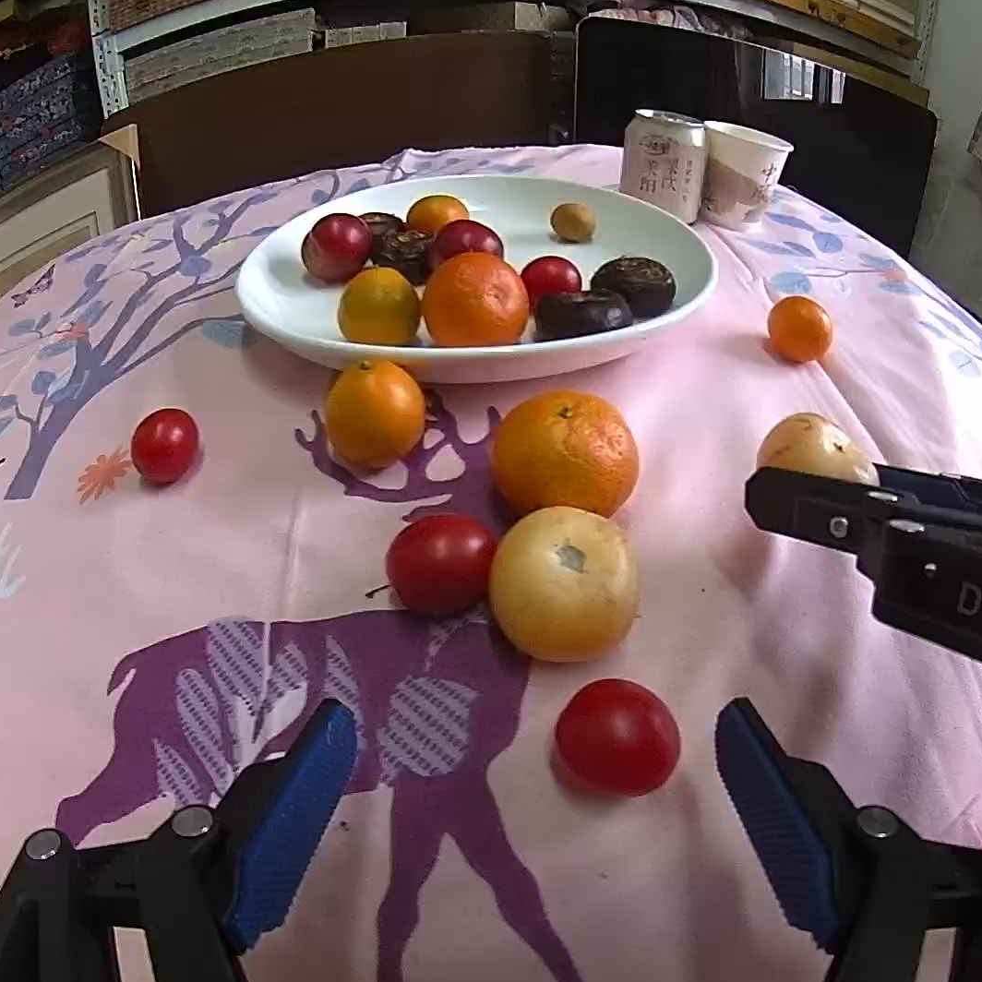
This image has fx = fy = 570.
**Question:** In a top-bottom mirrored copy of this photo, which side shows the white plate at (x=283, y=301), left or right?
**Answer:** Left

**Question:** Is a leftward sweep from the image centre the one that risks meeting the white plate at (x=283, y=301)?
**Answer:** Yes

